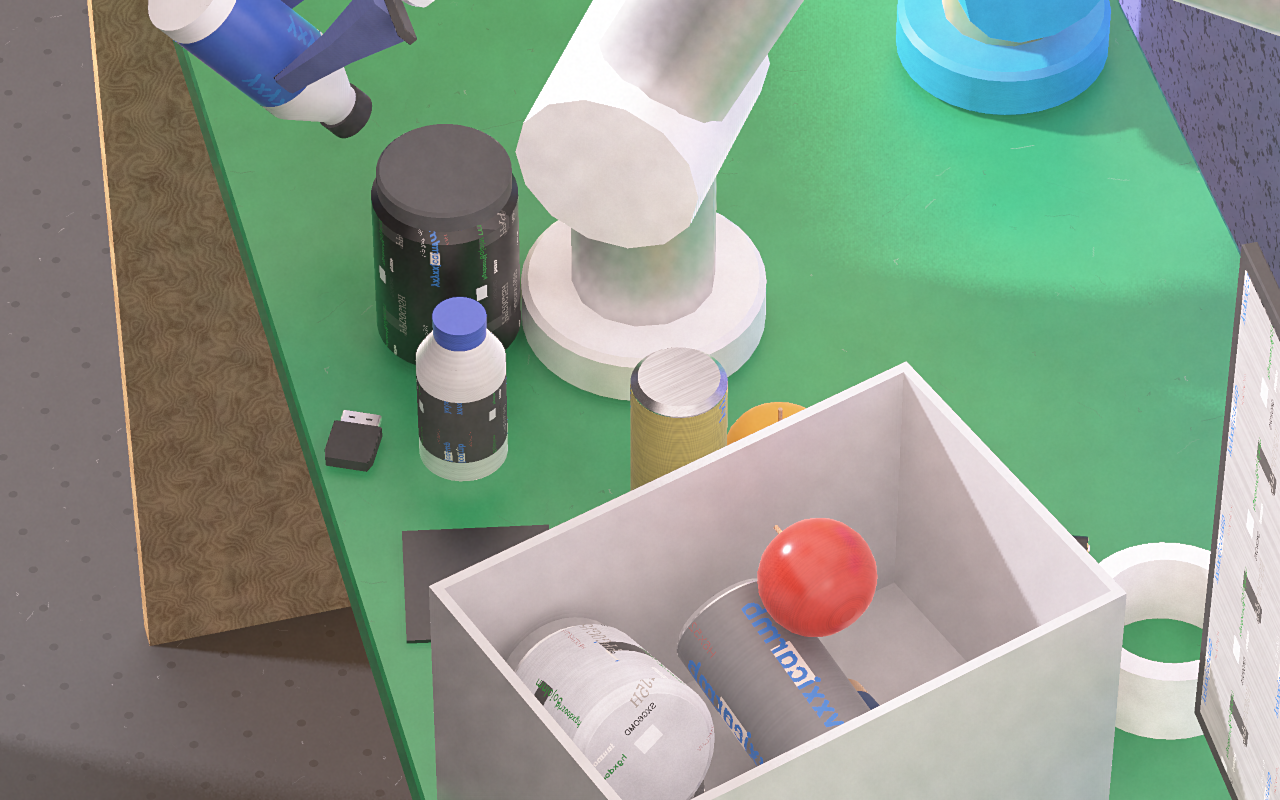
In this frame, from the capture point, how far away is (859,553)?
10.078 feet

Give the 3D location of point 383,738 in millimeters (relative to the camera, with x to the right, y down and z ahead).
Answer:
(-190, 250, 4363)

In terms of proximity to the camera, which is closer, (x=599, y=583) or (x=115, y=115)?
(x=599, y=583)

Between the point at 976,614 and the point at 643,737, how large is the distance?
0.248 m

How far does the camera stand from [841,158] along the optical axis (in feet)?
11.545

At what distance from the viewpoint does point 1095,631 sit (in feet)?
10.010

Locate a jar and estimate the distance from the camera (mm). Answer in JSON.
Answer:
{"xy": [444, 233], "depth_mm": 3315}

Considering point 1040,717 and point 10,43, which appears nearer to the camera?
point 1040,717

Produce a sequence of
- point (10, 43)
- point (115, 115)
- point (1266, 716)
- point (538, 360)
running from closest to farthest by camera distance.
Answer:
point (1266, 716), point (538, 360), point (115, 115), point (10, 43)

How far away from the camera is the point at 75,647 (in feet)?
14.522

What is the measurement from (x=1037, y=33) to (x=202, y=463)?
1004mm

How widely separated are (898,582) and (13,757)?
1.248 metres

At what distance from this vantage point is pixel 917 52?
354.2 centimetres

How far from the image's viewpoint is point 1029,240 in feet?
11.384

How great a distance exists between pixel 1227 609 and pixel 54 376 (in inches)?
71.03

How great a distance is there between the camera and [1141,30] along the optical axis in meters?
4.204

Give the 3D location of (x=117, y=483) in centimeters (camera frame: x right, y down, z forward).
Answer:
(-40.3, 6.4, 454.4)

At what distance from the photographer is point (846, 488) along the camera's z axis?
3194 millimetres
